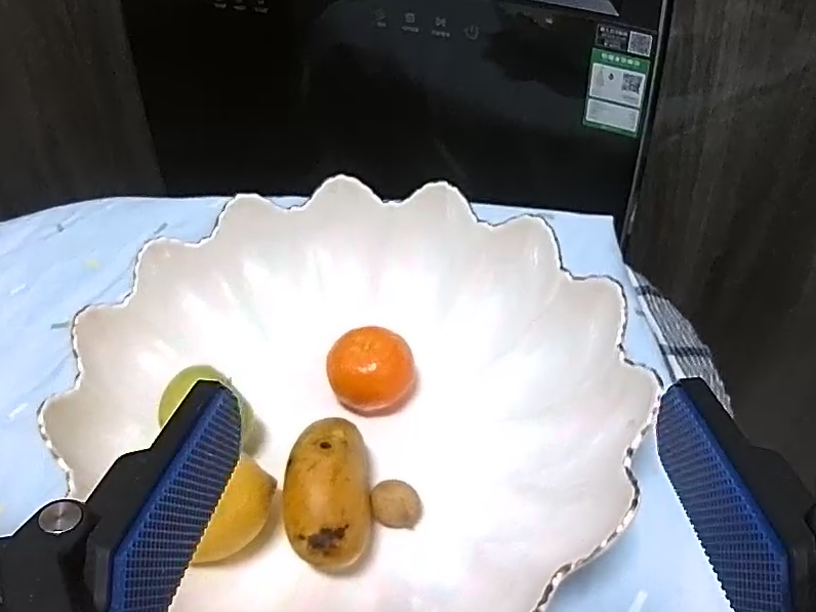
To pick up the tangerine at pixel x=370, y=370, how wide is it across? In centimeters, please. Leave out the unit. 4.4
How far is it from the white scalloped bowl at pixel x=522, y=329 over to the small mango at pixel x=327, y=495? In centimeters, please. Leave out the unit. 14.6
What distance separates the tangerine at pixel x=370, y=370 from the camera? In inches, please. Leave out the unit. 12.0
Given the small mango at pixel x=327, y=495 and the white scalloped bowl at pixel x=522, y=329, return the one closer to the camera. small mango
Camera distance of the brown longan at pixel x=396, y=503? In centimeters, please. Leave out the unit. 25.8
